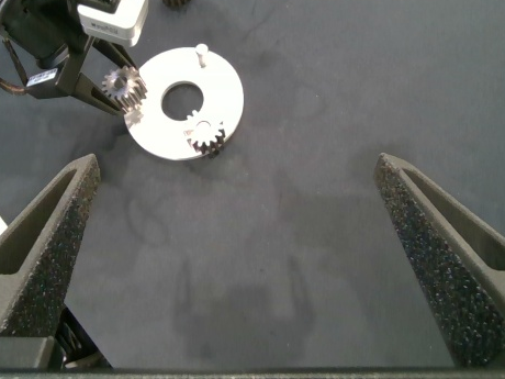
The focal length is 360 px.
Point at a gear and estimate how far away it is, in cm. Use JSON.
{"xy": [124, 84], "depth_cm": 37.6}
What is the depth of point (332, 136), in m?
0.374
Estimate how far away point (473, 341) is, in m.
0.076
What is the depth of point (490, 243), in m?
0.085
